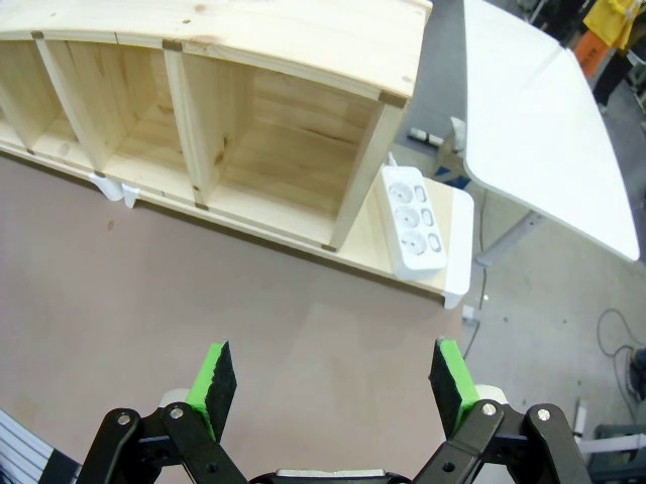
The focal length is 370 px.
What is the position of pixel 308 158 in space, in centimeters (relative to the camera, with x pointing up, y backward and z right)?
(13.9, -55.4, -2.4)

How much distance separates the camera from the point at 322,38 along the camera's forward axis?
276 millimetres

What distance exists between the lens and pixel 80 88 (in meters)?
0.367

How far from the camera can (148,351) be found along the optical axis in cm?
45.6

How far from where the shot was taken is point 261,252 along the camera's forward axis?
1.804 feet

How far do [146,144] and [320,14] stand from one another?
0.367 m

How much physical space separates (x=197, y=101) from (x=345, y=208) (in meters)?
0.203

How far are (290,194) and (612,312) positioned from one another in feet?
7.601

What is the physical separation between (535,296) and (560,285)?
0.785ft

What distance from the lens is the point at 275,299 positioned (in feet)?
1.714

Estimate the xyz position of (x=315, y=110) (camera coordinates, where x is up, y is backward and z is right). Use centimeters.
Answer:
(21.0, -52.8, -1.3)

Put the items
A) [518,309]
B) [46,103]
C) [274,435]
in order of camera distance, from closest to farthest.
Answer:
1. [274,435]
2. [46,103]
3. [518,309]

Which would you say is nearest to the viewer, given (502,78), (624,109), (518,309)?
(502,78)

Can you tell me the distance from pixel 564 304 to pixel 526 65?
1353 millimetres

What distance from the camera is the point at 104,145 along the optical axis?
1.553ft

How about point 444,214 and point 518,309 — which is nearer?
point 444,214

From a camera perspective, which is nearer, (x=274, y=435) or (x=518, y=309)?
(x=274, y=435)

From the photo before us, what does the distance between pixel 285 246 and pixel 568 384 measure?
1807 millimetres

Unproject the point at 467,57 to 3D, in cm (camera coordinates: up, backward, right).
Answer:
(59.0, -96.4, 44.4)

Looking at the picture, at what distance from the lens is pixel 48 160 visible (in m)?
0.497

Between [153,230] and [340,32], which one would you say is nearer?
[340,32]

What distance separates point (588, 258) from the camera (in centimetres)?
193.4

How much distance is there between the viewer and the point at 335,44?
0.275m
